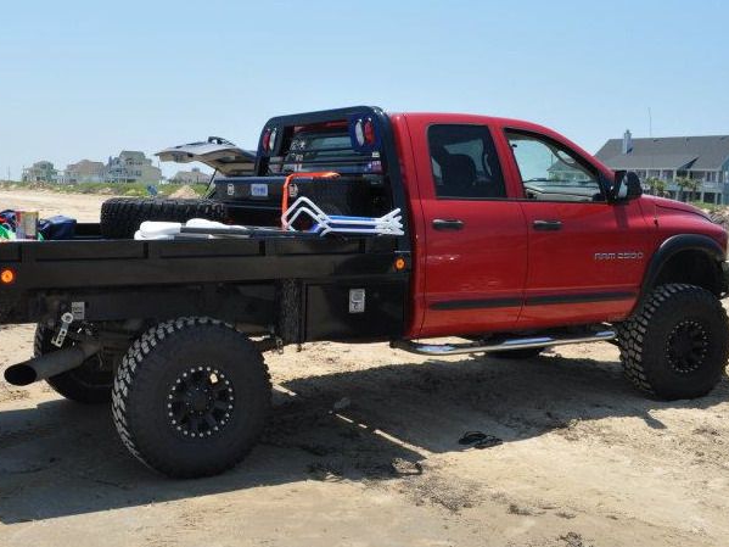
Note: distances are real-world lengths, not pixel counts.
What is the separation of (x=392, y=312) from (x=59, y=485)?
221cm

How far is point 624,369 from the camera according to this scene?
23.6 feet

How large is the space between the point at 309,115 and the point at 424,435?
8.36ft

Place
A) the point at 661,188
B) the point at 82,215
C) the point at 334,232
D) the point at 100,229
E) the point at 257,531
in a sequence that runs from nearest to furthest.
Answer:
the point at 257,531 < the point at 334,232 < the point at 100,229 < the point at 82,215 < the point at 661,188

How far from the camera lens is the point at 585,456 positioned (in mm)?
5670

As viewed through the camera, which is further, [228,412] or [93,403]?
[93,403]

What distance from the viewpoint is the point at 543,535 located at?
14.3 feet

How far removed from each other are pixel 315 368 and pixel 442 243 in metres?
2.56

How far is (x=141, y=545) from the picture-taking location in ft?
13.3

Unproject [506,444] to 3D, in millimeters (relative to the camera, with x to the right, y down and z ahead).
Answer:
(924, 1106, 5876)

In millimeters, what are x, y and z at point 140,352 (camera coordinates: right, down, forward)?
(-1180, 417, 4755)

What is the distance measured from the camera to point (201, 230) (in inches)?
199

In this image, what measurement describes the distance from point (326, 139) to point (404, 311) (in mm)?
1654

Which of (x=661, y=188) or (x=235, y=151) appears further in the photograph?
(x=661, y=188)

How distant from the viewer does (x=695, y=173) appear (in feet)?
251

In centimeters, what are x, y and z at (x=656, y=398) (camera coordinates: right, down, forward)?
(230, 99, 714)

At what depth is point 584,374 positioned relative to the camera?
8050mm

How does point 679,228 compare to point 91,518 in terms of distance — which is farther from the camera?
point 679,228

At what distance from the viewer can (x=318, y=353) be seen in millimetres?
8582

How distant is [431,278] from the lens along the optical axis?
5.81m

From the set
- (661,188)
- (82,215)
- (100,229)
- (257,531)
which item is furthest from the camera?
(661,188)

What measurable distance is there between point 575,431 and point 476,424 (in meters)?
0.67

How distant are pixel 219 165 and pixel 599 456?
3.85m
